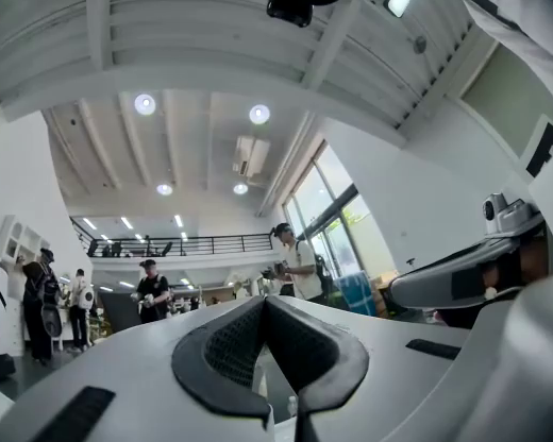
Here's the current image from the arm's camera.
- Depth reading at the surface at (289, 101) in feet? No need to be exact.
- around 4 feet
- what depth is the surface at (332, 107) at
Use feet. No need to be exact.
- around 5 feet
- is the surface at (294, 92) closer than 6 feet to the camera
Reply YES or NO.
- YES
